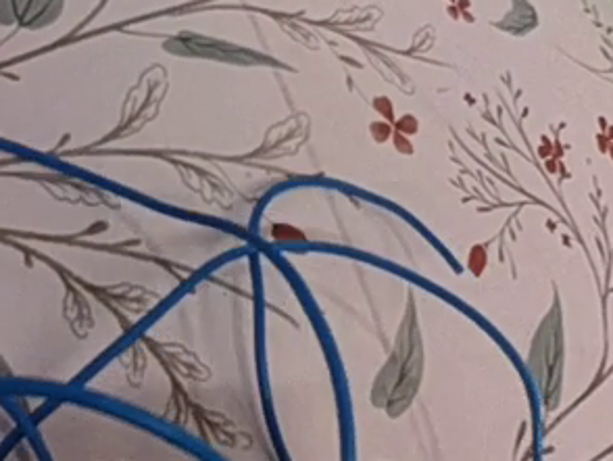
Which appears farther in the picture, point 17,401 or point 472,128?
point 472,128

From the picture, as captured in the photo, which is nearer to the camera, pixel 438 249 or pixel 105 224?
pixel 105 224

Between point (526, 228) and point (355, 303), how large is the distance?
6.0 cm

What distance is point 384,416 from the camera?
0.13 m

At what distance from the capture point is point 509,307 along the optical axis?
0.527 feet

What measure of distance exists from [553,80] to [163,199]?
13.5cm

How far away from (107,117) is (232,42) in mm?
34

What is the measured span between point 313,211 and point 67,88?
52 mm

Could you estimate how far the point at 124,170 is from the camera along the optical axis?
12.0 centimetres

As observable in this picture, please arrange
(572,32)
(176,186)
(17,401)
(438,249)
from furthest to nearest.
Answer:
(572,32)
(438,249)
(176,186)
(17,401)

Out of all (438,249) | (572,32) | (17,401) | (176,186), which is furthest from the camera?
(572,32)

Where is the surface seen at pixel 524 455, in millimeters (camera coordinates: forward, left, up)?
(149, -48, -51)

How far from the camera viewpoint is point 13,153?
10.9 centimetres

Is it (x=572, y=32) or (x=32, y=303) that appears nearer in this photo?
(x=32, y=303)

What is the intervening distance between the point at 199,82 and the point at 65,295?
0.05 metres

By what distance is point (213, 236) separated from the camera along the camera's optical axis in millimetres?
125

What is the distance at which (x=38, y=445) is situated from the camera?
0.321 ft

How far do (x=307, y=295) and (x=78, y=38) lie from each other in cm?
6.3

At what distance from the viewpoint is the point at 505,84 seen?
0.19 m

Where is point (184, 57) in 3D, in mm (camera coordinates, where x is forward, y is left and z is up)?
(134, 24, 34)

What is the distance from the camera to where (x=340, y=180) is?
0.14 metres

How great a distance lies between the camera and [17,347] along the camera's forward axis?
0.10 meters

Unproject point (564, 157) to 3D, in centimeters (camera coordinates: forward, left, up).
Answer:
(19.3, -7.3, 1.9)
